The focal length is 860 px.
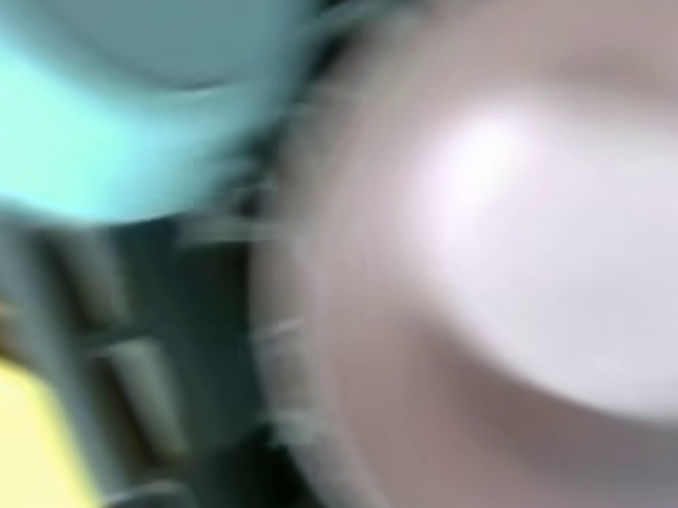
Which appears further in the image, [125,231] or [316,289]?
[125,231]

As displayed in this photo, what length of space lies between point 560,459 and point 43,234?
5.66 inches

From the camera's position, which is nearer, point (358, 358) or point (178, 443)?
point (358, 358)

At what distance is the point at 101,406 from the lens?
0.739 ft

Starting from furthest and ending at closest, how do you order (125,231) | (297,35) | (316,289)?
(125,231)
(297,35)
(316,289)

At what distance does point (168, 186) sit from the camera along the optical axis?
9.05 inches

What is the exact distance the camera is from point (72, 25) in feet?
0.648

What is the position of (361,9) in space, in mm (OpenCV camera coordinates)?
(8, -75, 273)

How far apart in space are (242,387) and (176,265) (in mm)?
44

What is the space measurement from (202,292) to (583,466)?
0.141 metres

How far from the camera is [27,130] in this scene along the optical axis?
20.6 cm

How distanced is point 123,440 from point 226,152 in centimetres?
7.9

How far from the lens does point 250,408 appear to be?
0.280 metres

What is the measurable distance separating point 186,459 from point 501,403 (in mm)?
96

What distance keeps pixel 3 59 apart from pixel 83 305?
0.068 meters

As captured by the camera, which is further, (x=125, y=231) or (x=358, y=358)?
(x=125, y=231)

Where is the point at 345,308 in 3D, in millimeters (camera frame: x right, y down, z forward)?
(2, 12, 191)

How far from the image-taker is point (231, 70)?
0.704 ft

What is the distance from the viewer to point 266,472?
274 millimetres

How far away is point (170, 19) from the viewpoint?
209 mm

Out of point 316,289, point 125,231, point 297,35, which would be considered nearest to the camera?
point 316,289

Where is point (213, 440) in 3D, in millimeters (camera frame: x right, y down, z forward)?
(-37, 56, 258)

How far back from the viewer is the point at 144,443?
23.2 cm
